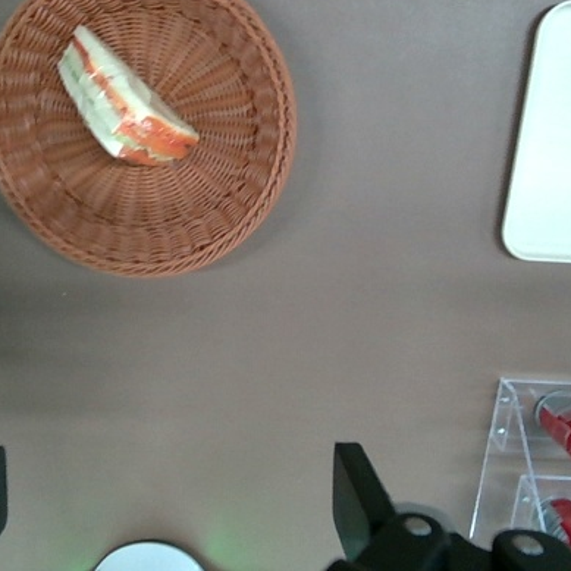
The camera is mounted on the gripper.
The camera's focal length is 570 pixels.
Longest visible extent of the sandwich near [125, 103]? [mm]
approx. 144 mm
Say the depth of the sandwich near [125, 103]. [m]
approx. 0.466 m
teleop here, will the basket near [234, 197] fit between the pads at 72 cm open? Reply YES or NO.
YES
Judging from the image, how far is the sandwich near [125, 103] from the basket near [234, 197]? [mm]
approx. 158 mm
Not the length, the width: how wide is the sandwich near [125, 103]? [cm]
approx. 6.2 cm
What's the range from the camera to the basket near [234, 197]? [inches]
approx. 22.7 in
